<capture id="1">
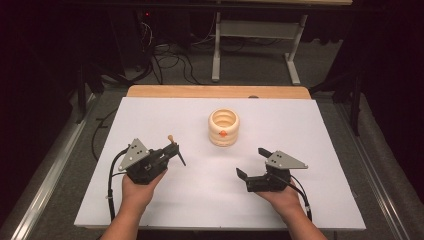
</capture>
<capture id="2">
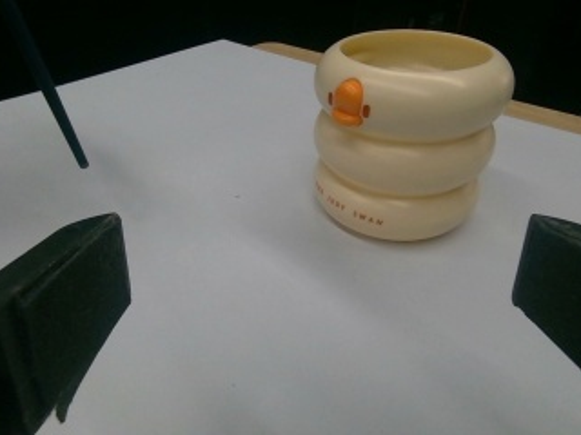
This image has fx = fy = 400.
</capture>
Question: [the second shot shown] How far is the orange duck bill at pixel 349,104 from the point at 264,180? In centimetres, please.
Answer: Approx. 12.0 centimeters

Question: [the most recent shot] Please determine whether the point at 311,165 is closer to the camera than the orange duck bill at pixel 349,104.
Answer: No

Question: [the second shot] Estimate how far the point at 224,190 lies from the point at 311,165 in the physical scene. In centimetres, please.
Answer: Approx. 7.2 centimeters

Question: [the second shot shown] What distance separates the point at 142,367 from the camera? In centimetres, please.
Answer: Approx. 17.5 centimeters

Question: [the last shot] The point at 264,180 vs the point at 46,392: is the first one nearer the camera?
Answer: No

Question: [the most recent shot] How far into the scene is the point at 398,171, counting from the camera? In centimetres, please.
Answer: Approx. 19.8 centimeters

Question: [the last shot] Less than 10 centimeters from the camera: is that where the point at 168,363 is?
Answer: No

